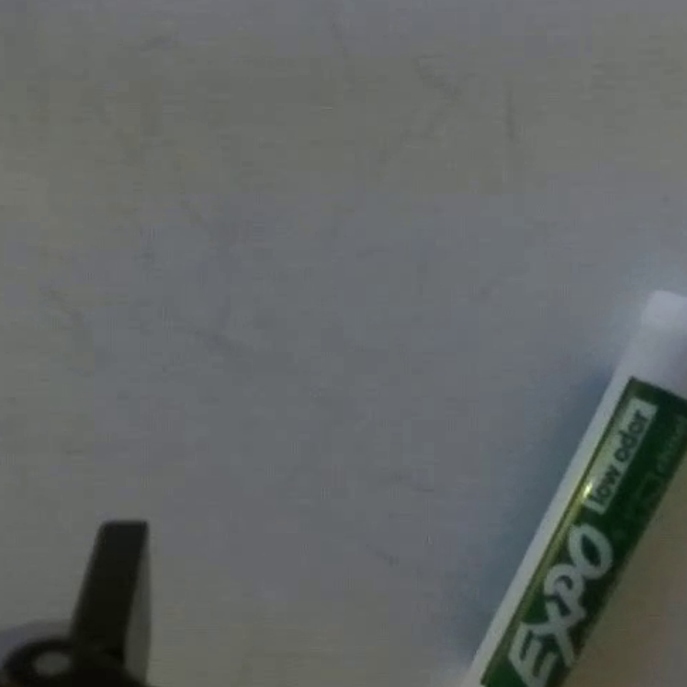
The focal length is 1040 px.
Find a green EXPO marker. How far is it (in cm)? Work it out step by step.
Pixel: (673, 361)
Opposite edges: (537, 532), (619, 572)
Size in pixels = sqrt((619 - 537)^2 + (572 - 532)^2) = 91 px
True size ≈ 1.6 cm
Distance from the camera = focal length * true size / size in pixels = 1040 * 1.6 / 91 = 18.3 cm
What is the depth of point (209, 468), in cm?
20.9
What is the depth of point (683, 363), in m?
0.20
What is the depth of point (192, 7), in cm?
19.8
